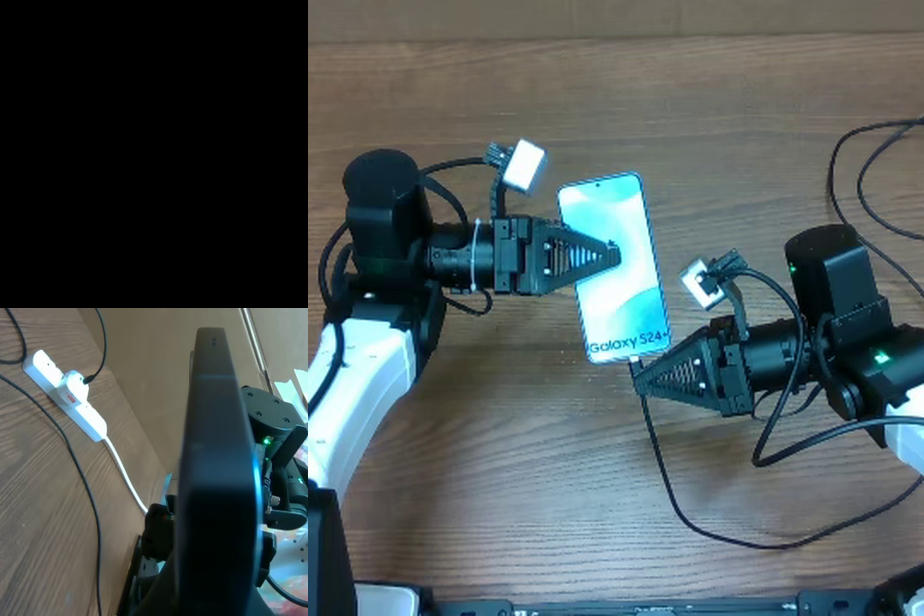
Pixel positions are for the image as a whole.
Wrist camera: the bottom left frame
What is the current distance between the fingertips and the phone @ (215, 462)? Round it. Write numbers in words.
five centimetres
